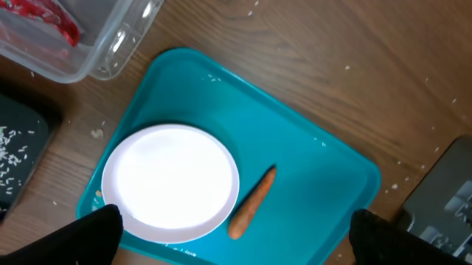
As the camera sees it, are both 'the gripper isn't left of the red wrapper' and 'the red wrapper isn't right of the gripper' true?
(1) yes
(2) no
1

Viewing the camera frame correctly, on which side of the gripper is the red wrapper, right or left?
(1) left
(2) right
1

